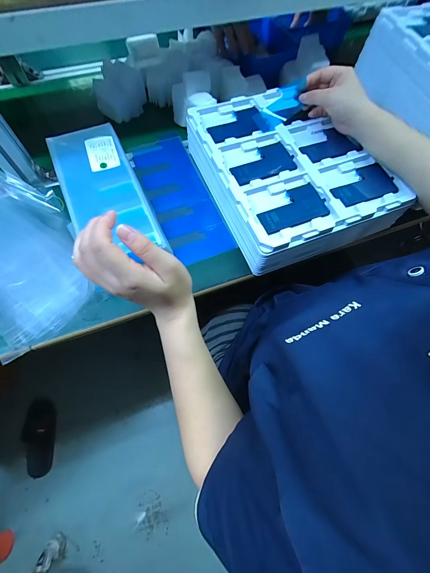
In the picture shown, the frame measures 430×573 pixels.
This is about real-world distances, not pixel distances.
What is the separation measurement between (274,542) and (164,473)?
0.915m

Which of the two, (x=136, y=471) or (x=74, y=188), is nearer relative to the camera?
(x=74, y=188)

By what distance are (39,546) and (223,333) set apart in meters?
0.952

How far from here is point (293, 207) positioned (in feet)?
1.327

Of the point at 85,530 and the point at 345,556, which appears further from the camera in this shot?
the point at 85,530

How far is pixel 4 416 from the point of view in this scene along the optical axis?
86.7 cm

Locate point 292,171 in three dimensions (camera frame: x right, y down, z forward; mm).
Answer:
(127, -189, 426)

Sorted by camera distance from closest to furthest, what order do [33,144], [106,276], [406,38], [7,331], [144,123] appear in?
[106,276], [7,331], [406,38], [144,123], [33,144]

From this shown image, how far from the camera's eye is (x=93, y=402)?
96.2 cm

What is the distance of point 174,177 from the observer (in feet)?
1.661

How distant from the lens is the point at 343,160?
0.438 meters

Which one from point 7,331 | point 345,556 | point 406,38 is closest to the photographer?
point 345,556

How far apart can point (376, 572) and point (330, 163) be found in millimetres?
478

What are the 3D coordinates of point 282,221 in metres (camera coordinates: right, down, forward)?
(0.101, -0.097, 0.390)

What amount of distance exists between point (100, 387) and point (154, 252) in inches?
36.26

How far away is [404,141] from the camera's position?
1.282 feet

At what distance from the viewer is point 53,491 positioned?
33.95 inches

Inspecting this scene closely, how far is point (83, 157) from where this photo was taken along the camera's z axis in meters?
0.468

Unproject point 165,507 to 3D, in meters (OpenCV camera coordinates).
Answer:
(-0.161, 0.723, 0.851)

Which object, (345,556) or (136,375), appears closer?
(345,556)

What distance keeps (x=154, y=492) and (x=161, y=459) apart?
0.094 meters

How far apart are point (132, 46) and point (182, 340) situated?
2.225 ft

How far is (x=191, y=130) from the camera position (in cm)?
48.1
